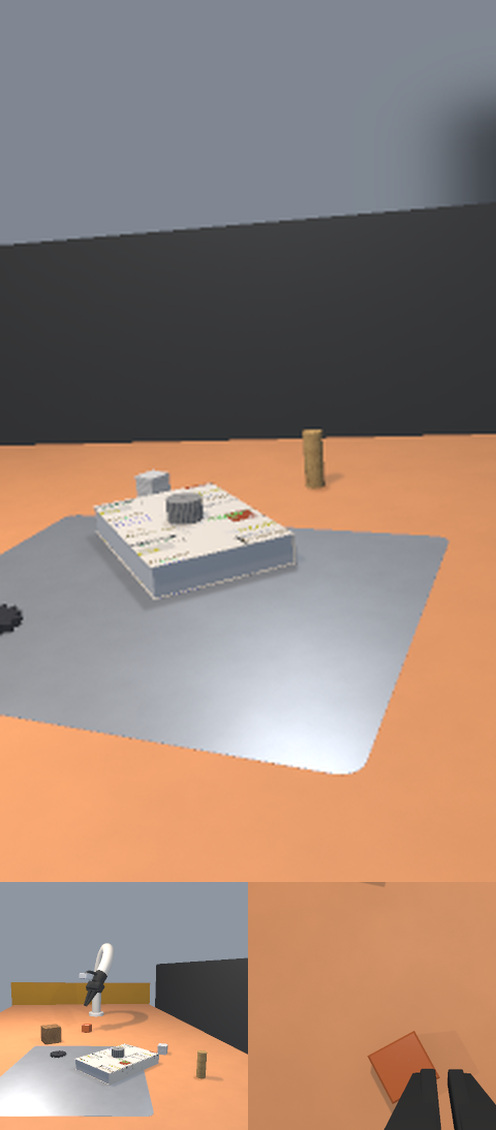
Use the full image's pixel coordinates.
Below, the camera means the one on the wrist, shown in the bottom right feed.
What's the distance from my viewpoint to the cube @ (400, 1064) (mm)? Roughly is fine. About 192 millimetres from the camera.
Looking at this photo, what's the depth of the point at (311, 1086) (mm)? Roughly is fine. Estimated at 230 millimetres.
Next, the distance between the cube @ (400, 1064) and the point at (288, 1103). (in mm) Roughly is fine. My estimate is 93 millimetres.
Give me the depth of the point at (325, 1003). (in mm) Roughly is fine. About 240 millimetres.
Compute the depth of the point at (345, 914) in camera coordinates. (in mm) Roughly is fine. It's roughly 251 millimetres from the lens.
